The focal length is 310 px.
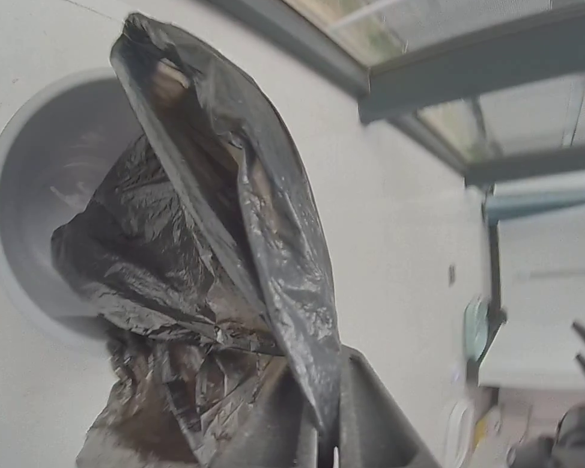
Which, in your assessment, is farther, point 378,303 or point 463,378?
point 463,378

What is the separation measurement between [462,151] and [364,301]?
1398mm

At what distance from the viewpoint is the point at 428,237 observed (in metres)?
1.370

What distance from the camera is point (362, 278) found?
911 millimetres

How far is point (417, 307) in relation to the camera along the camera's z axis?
4.062 ft

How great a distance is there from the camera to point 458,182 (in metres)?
1.947

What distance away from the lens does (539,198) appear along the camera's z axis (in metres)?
2.261

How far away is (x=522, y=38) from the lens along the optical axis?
22.85 inches

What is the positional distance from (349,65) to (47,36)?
76.5 centimetres

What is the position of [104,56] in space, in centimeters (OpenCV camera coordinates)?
(-29.7, -26.2, 39.2)

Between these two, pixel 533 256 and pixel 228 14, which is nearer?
pixel 228 14

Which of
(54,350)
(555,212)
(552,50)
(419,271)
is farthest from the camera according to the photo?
(555,212)

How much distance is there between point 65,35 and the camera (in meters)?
0.342

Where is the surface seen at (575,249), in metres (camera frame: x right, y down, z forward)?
(2.629, 0.231, 2.255)

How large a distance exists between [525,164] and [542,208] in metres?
0.903

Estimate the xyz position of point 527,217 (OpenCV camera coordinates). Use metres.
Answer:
(2.272, -0.096, 2.543)

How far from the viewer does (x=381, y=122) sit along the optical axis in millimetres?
1080

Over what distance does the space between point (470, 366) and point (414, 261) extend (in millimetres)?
1254

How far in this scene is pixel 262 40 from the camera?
2.088 ft

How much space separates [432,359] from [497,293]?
6.403 feet

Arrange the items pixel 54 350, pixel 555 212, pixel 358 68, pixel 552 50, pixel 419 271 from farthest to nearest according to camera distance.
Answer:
pixel 555 212, pixel 419 271, pixel 358 68, pixel 552 50, pixel 54 350

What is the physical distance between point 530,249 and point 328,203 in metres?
2.810

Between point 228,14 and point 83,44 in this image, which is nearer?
point 83,44
